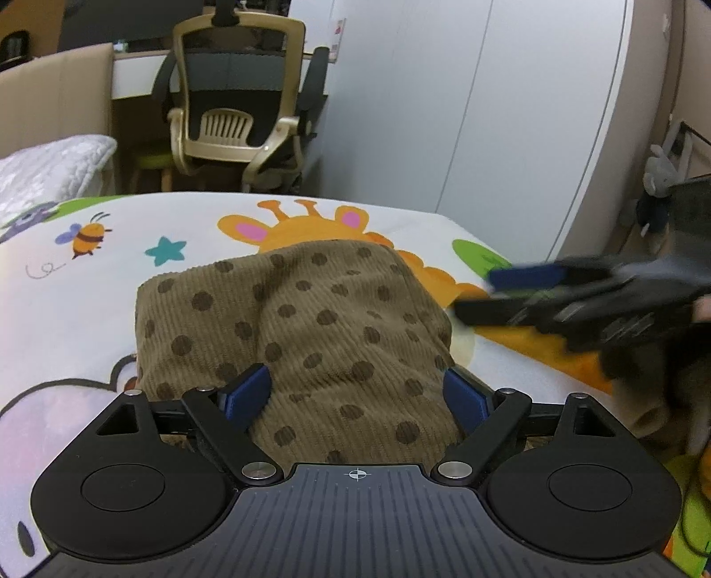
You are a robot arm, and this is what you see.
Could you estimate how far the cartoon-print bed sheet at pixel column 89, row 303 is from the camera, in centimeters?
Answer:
20.8
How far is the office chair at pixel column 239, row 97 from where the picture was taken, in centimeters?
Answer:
94.8
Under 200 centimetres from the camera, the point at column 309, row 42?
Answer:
Yep
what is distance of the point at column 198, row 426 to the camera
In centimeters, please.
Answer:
7.5
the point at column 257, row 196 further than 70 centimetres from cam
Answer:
Nope
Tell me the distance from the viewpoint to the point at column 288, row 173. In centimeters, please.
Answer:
109.4
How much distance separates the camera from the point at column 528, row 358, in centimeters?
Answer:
26.3
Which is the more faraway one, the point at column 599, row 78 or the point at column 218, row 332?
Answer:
point at column 599, row 78
